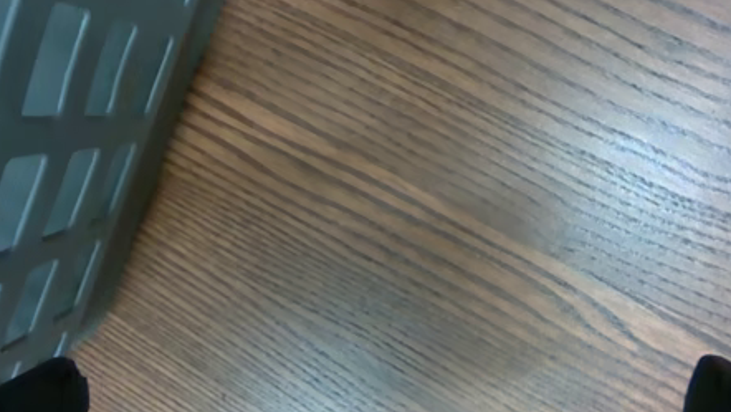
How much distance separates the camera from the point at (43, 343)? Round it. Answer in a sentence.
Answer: Its depth is about 0.20 meters.
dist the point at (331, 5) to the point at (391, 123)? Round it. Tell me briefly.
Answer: Roughly 0.05 meters in a straight line.
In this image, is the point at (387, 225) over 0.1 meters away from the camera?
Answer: yes
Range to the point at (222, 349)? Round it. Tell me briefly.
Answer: Roughly 0.23 meters.
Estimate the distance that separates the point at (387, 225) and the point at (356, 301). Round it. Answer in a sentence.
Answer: The distance is about 0.03 meters.
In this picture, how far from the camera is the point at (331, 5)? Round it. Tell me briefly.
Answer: Looks like 0.21 meters.
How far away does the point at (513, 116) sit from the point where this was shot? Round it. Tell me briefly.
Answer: Close to 0.20 meters.
